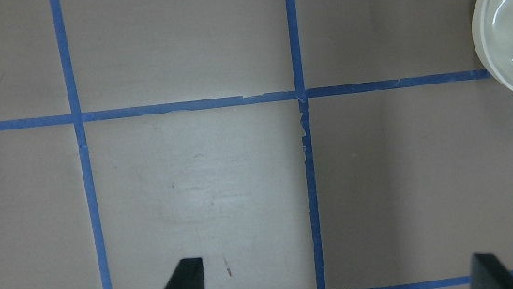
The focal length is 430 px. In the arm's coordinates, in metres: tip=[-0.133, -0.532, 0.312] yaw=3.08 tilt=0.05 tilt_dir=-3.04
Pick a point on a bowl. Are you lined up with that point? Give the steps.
Bowl: pixel (511, 51)
Spot straight below the gripper: (300, 131)
Error right in the picture ≈ 0.226 m
Error up in the picture ≈ 0.082 m
Picture right, in the arm's axes = (cos(yaw), sin(yaw)) = (cos(3.08), sin(3.08)) = (-0.998, 0.062)
Picture up, in the arm's axes = (-sin(yaw), cos(yaw)) = (-0.062, -0.998)
Move = error right · picture right + error up · picture up = 0.226 · (-0.998, 0.062) + 0.082 · (-0.062, -0.998) = (-0.231, -0.068) m
New position = tip + move = (-0.133, -0.532) + (-0.231, -0.068) = (-0.364, -0.600) m
Length of the move = √((-0.231)² + (-0.068)²) = 0.241 m
Lined up (within 0.02 m)? 0.241 ≥ 0.02, so no
